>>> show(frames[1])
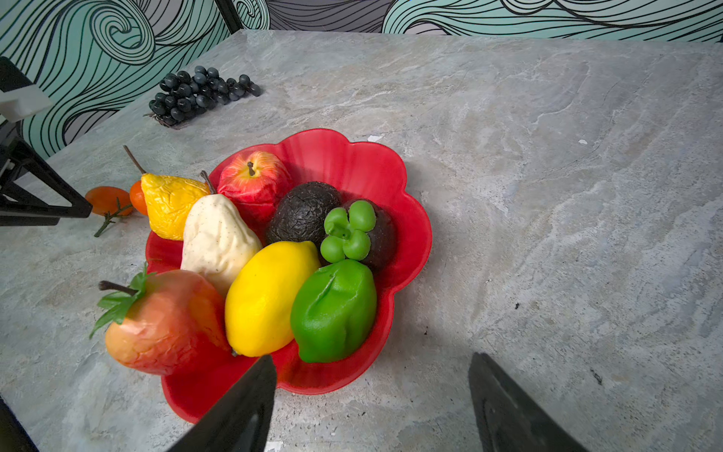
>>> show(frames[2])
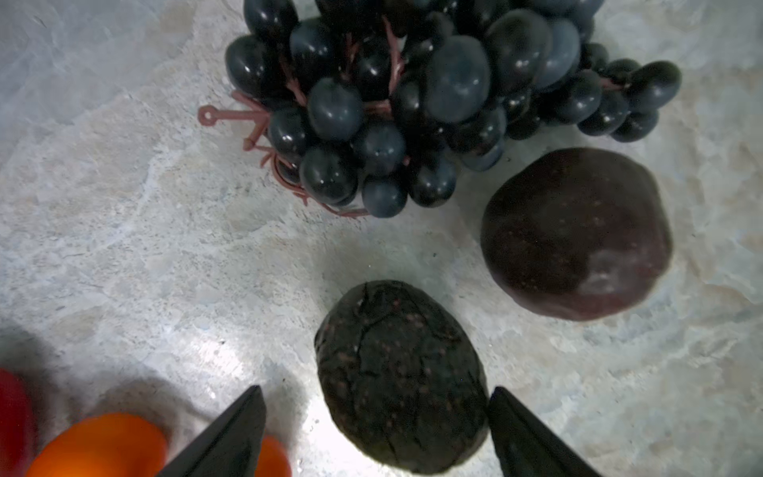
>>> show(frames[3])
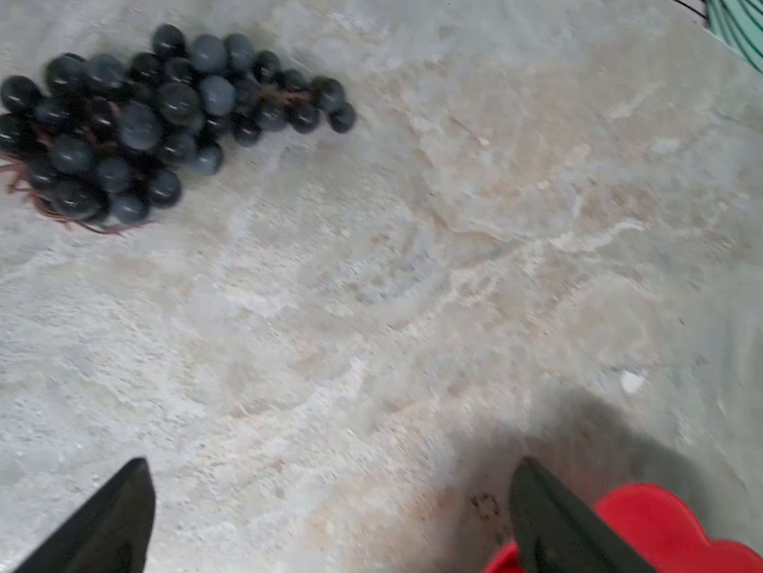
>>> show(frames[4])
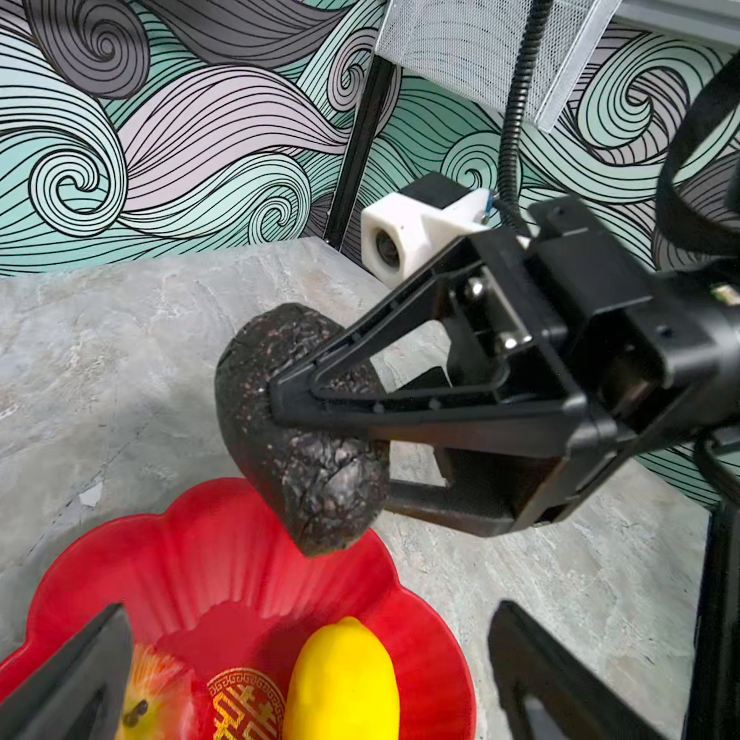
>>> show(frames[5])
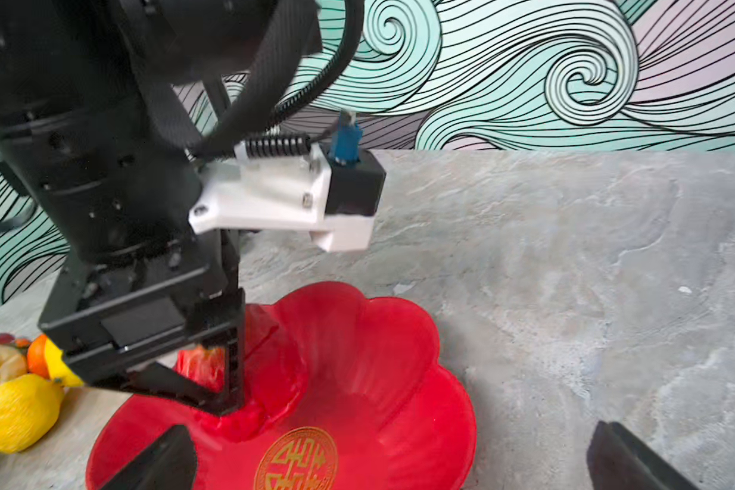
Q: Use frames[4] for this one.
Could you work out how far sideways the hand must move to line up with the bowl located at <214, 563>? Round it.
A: 6 centimeters left
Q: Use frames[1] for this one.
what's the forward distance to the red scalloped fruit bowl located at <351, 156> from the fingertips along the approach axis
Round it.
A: 21 centimeters
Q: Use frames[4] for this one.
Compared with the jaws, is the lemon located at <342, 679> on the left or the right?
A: right
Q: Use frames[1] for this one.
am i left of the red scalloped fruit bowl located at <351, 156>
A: nope
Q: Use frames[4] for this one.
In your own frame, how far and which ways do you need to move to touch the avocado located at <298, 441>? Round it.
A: 0 centimeters left, then 2 centimeters up, then 4 centimeters forward
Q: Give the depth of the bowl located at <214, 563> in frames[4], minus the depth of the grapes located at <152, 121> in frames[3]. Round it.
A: 10 centimeters
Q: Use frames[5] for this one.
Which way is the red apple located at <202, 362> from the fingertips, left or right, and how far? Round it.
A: 10 centimeters left
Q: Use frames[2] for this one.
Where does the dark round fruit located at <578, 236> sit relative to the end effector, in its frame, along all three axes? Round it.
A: 6 centimeters right, then 5 centimeters up, then 1 centimeter forward
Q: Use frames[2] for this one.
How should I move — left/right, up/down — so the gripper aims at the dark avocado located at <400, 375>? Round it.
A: 1 centimeter right, then 2 centimeters up
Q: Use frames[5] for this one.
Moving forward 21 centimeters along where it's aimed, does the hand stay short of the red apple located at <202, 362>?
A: nope
